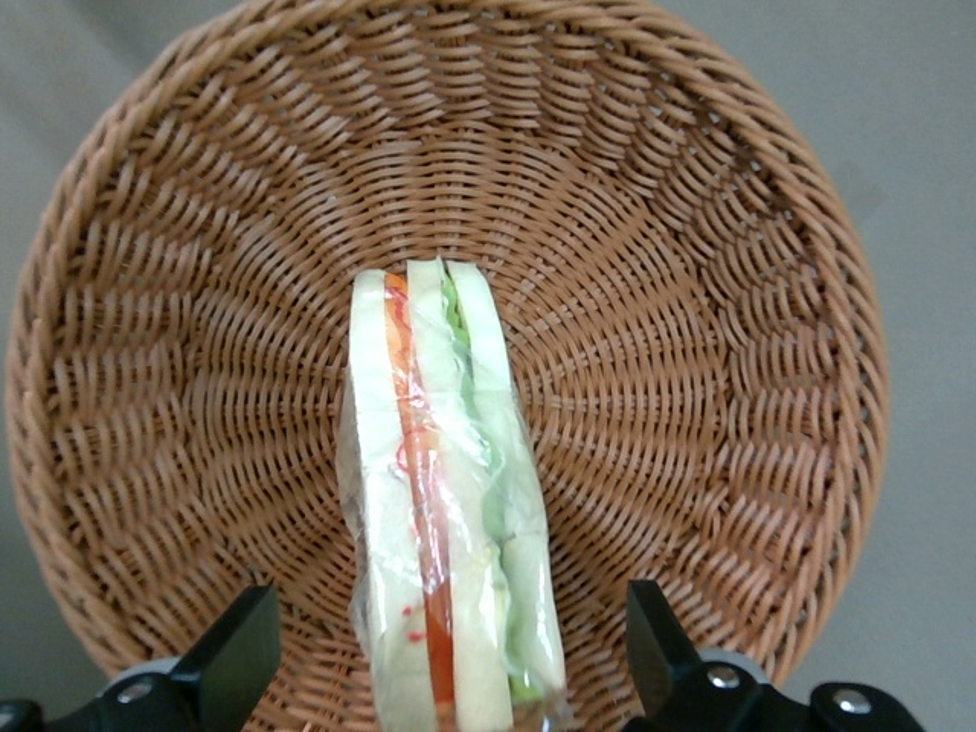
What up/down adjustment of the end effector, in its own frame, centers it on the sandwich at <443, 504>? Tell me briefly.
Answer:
Should be 2.0 cm up.
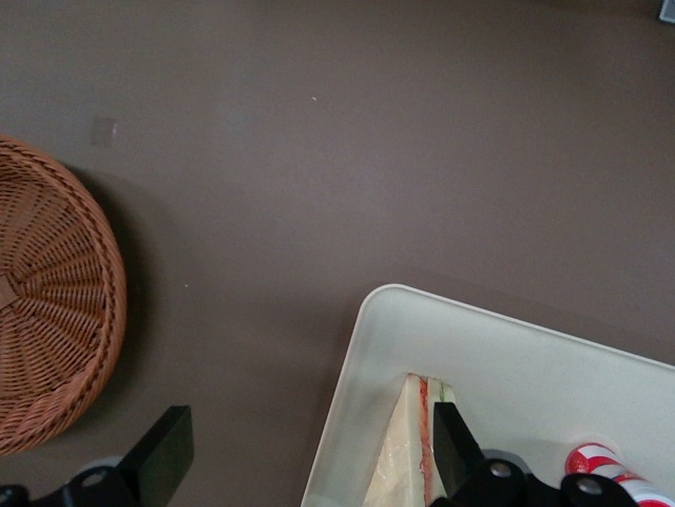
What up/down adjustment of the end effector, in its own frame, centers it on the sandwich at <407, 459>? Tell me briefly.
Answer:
Should be 14.5 cm down.
